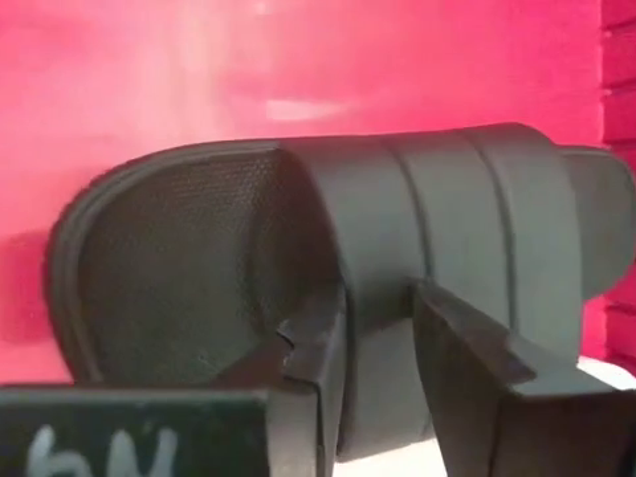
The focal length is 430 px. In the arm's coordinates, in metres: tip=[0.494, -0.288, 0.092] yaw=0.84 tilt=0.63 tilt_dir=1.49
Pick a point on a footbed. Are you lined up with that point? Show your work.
Footbed: pixel (178, 265)
Spot straight below the gripper: (377, 311)
Error right in the picture ≈ -0.040 m
Error up in the picture ≈ 0.010 m
Picture right, in the arm's axes = (cos(yaw), sin(yaw)) = (cos(0.84), sin(0.84)) = (0.667, 0.745)
Picture up, in the arm's axes = (-sin(yaw), cos(yaw)) = (-0.745, 0.667)
Move = error right × picture right + error up × picture up = -0.040 × (0.667, 0.745) + 0.010 × (-0.745, 0.667) = (-0.034, -0.023) m
Goal = tip + move = (0.494, -0.288) + (-0.034, -0.023) = (0.460, -0.311) m
Distance to move = √((-0.034)² + (-0.023)²) = 0.041 m
Lined up (within 0.02 m)? 0.041 ≥ 0.02, so no
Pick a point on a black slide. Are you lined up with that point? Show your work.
Black slide: pixel (309, 239)
Spot straight below the gripper: (377, 311)
Error right in the picture ≈ -0.012 m
Error up in the picture ≈ 0.018 m
Picture right, in the arm's axes = (cos(yaw), sin(yaw)) = (cos(0.84), sin(0.84)) = (0.667, 0.745)
Picture up, in the arm's axes = (-sin(yaw), cos(yaw)) = (-0.745, 0.667)
Move = error right × picture right + error up × picture up = -0.012 × (0.667, 0.745) + 0.018 × (-0.745, 0.667) = (-0.021, 0.003) m
Goal = tip + move = (0.494, -0.288) + (-0.021, 0.003) = (0.473, -0.285) m
Distance to move = √((-0.021)² + 0.003²) = 0.021 m
Lined up (within 0.02 m)? 0.021 ≥ 0.02, so no
